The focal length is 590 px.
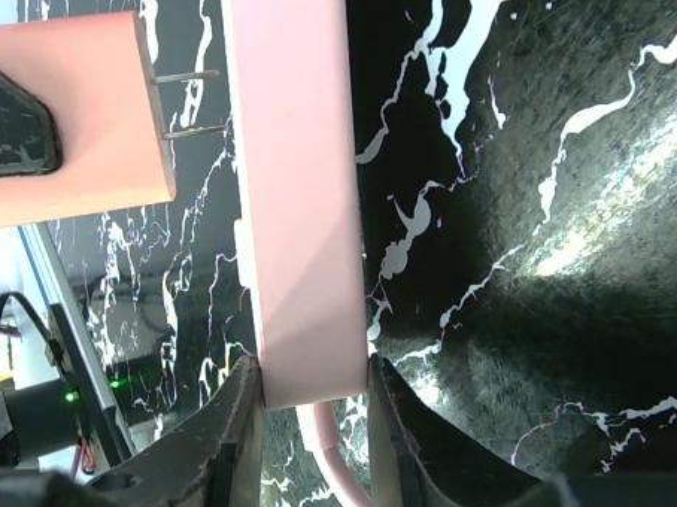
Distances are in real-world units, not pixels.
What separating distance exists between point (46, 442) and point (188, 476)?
490mm

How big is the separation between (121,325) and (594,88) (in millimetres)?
355

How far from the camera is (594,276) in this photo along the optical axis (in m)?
0.120

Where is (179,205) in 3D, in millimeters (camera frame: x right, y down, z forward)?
(-76, -23, 281)

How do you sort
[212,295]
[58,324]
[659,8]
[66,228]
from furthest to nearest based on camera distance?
[58,324]
[66,228]
[212,295]
[659,8]

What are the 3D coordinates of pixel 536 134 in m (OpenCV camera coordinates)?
(0.042, -0.025, 0.125)

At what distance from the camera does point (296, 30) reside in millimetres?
123

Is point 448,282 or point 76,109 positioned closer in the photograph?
point 76,109

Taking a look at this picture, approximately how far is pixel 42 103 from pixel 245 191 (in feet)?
0.146

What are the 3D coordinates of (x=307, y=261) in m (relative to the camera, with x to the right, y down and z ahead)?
(-0.007, 0.002, 0.133)

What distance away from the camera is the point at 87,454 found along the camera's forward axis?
50.5 centimetres

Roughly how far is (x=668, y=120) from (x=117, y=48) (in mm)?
107

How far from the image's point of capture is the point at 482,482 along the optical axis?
0.231ft

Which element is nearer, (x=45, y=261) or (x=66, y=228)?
(x=66, y=228)

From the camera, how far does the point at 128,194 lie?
131mm

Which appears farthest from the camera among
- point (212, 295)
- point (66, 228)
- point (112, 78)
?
point (66, 228)

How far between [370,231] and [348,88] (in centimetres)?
5.3

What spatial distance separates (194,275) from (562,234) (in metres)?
0.196

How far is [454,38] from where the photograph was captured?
13.8cm

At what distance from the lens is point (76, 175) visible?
12.6cm

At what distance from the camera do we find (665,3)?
102mm

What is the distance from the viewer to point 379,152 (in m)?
0.164
